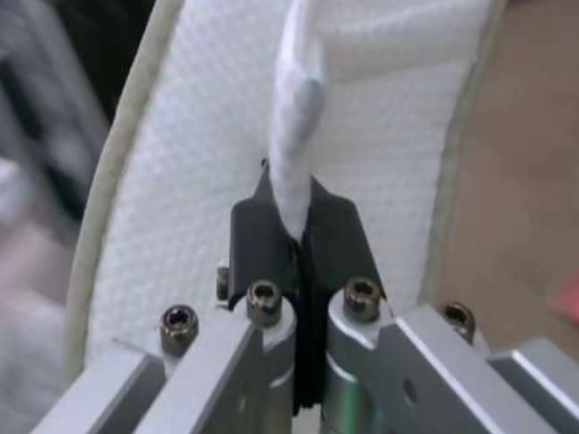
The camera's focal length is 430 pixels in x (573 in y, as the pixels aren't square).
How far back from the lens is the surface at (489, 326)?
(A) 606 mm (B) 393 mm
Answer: A
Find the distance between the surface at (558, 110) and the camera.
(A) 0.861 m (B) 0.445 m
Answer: A
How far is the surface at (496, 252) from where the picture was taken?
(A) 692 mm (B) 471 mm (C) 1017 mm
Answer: A
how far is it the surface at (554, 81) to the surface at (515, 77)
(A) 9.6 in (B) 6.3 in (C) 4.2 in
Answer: C
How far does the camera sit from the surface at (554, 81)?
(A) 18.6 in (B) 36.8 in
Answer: B
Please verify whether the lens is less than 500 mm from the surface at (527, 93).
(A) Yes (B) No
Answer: B
